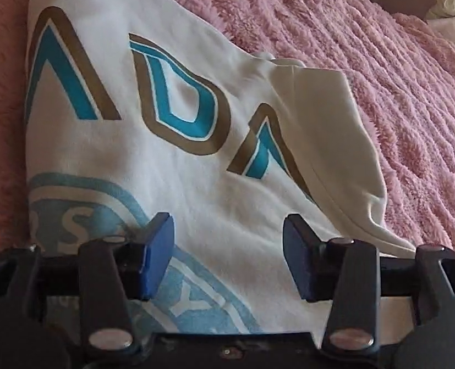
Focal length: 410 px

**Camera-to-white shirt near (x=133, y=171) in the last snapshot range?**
158mm.

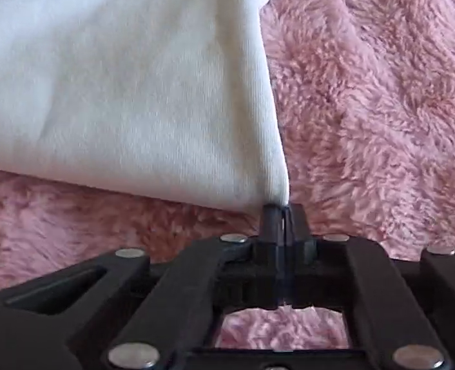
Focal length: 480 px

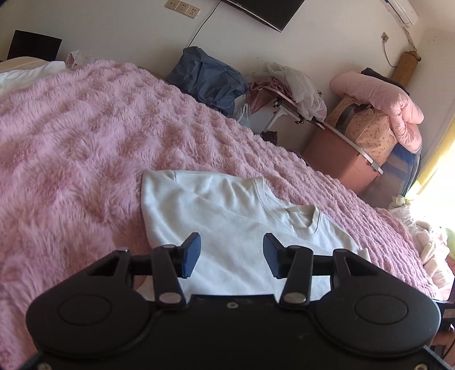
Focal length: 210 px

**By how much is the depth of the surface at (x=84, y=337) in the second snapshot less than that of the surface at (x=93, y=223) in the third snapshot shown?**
98mm.

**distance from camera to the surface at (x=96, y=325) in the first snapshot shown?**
67mm.

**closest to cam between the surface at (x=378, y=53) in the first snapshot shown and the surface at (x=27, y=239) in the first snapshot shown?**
The surface at (x=27, y=239) in the first snapshot shown.

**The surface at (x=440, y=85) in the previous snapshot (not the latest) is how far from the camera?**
230mm.

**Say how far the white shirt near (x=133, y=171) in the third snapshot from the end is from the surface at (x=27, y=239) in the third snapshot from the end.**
53mm.

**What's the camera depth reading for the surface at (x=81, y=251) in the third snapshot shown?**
139mm.

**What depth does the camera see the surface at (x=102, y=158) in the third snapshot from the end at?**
154mm.

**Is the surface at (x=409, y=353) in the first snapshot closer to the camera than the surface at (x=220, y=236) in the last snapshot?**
Yes.

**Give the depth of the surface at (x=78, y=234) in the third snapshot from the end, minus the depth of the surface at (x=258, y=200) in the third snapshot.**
-231mm.

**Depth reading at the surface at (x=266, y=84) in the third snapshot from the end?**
286mm.

